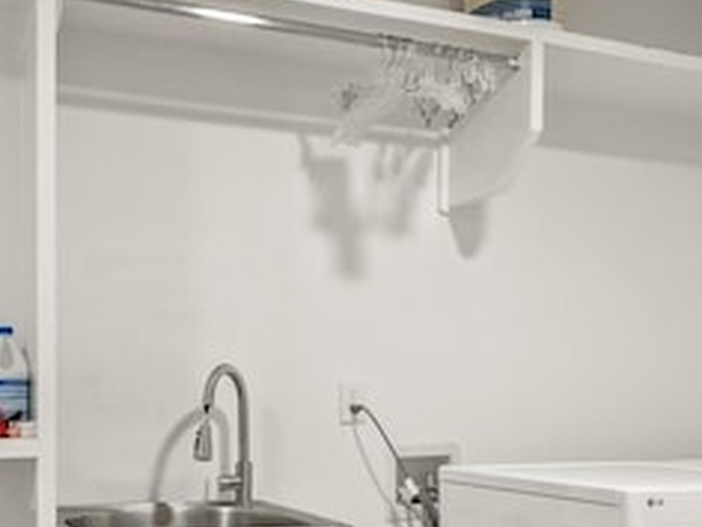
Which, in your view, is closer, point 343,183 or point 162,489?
point 162,489

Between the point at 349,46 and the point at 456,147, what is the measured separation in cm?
45

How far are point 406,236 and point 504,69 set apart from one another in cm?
49

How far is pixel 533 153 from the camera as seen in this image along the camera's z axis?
2.88 meters

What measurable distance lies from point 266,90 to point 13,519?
1.29 m

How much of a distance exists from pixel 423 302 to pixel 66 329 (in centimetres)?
102

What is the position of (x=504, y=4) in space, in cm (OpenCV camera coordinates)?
(36, -63, 248)

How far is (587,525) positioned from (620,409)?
116cm

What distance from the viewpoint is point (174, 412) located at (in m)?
2.22

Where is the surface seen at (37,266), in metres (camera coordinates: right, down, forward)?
(-0.63, 0.00, 1.75)

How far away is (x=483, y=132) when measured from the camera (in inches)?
101

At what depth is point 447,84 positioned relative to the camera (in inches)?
90.3

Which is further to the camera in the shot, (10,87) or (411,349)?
(411,349)

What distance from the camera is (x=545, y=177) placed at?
2895 millimetres

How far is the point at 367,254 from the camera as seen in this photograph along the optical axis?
2.56m

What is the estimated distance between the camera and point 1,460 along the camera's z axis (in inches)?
71.0

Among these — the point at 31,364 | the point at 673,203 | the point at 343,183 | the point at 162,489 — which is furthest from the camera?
the point at 673,203

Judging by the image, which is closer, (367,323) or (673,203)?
(367,323)

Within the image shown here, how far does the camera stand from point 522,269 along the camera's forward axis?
2805 millimetres

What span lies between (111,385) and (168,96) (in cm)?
75

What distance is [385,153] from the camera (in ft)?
8.59

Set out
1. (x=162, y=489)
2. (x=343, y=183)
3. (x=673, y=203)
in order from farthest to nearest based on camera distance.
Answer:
(x=673, y=203) > (x=343, y=183) > (x=162, y=489)

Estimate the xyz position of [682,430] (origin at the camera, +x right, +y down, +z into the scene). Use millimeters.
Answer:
(1047, 552, 3038)
